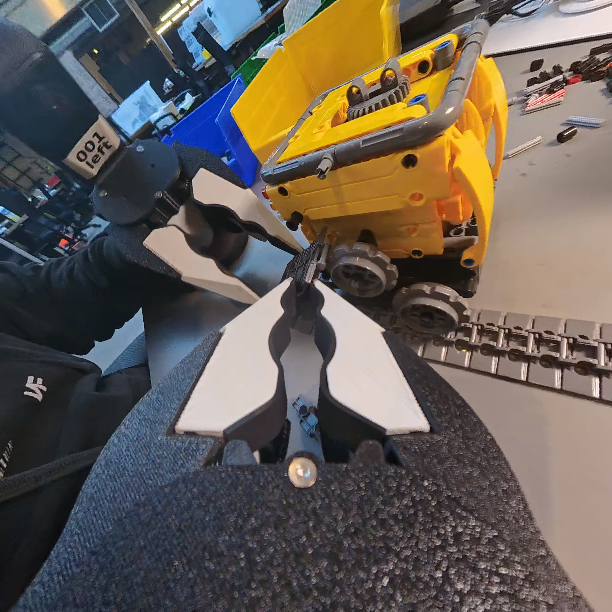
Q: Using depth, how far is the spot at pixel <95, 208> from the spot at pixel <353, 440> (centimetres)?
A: 23.5 cm.
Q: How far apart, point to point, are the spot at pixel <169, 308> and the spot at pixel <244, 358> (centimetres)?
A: 31.4 cm.
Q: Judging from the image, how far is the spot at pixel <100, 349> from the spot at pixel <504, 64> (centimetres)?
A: 78.3 cm.
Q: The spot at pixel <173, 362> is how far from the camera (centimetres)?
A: 27.7 cm.
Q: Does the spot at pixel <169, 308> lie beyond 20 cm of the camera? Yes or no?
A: Yes.
